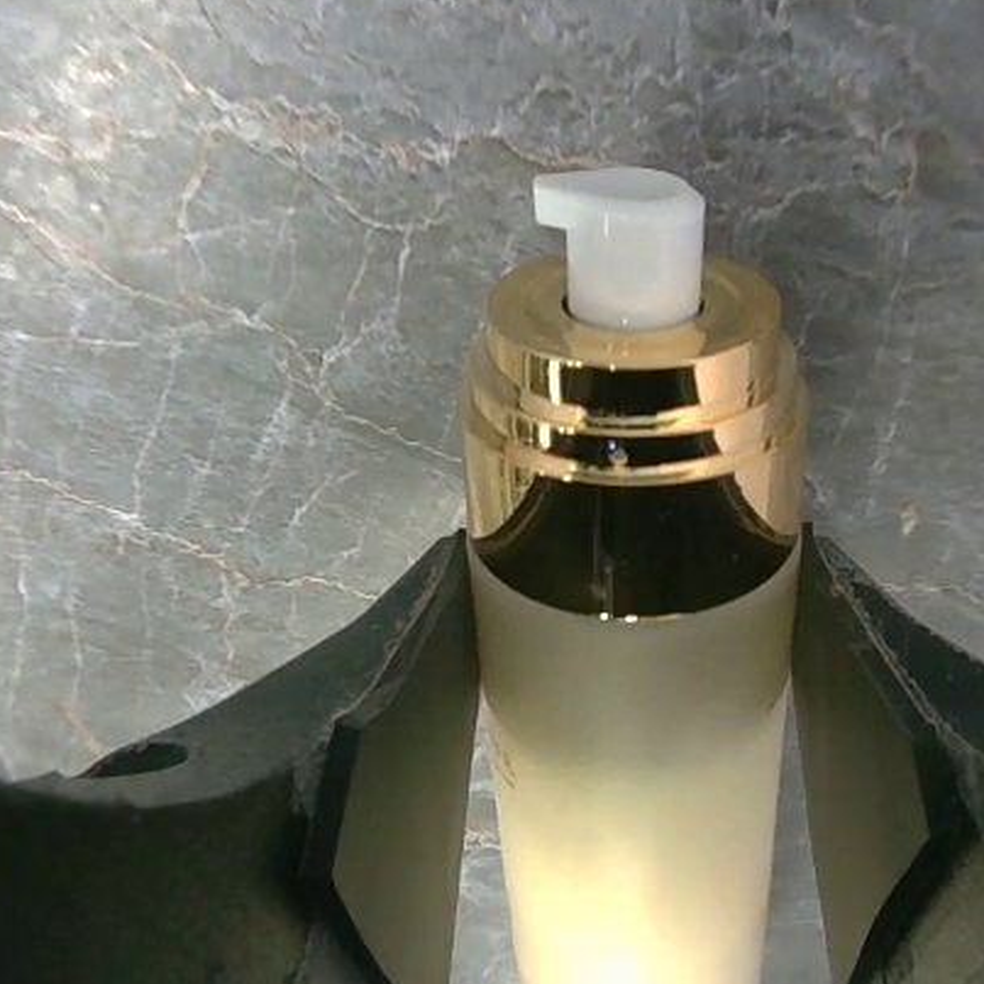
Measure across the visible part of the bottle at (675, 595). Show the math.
Physical size ≈ 3.9 cm
Edges: (474, 595), (794, 595)
Apparent size = 794 − 474 = 320 px
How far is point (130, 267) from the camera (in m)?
0.151
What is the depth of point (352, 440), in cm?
16.5
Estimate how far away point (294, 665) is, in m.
0.097
